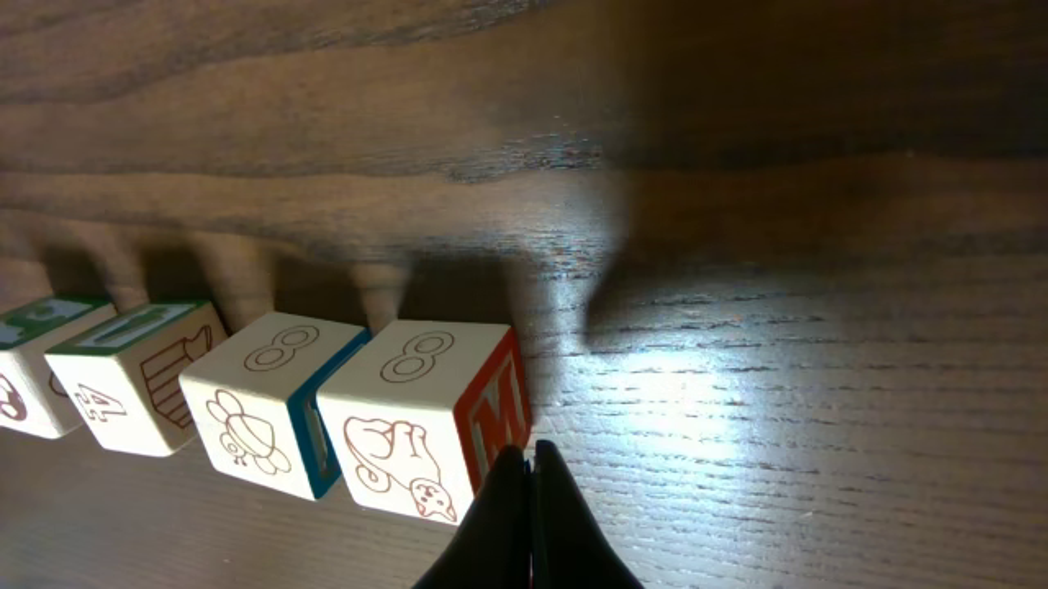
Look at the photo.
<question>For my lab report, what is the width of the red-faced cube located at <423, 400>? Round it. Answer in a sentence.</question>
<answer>It's about 4 cm across.</answer>
